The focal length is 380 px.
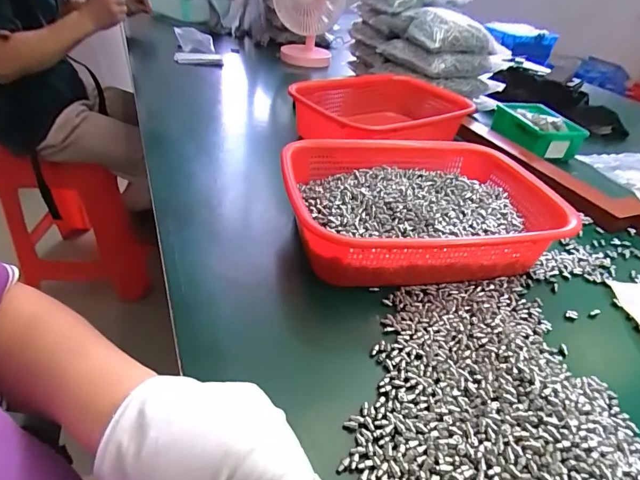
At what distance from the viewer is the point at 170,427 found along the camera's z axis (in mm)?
188

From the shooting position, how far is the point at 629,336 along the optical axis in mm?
365

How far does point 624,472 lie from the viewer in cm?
23.2

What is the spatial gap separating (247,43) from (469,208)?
0.97 metres

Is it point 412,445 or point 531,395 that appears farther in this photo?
point 531,395

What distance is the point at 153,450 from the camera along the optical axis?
0.593 feet

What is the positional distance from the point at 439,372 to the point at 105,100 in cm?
119.7

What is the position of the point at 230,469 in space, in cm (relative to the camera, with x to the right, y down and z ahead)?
(-4.2, 10.8, 17.5)

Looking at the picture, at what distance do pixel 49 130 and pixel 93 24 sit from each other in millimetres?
273

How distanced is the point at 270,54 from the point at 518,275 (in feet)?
3.07

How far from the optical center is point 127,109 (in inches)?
44.95

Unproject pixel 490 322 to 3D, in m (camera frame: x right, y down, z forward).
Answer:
(0.152, 0.074, 0.341)

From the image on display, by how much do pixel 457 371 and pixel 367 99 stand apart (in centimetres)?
58.7

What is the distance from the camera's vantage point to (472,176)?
1.637ft

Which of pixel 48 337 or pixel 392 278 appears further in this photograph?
pixel 392 278

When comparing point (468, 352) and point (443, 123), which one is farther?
point (443, 123)

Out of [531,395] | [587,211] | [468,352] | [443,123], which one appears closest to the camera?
[531,395]

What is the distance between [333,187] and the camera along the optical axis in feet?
1.43

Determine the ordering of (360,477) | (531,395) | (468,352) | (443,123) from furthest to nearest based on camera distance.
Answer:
1. (443,123)
2. (468,352)
3. (531,395)
4. (360,477)

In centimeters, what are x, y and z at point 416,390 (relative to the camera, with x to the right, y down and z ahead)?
(7.3, 11.4, 28.4)

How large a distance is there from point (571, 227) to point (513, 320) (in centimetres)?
10.7

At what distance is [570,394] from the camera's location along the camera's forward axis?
0.28 metres

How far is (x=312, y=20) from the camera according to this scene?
1.03 m
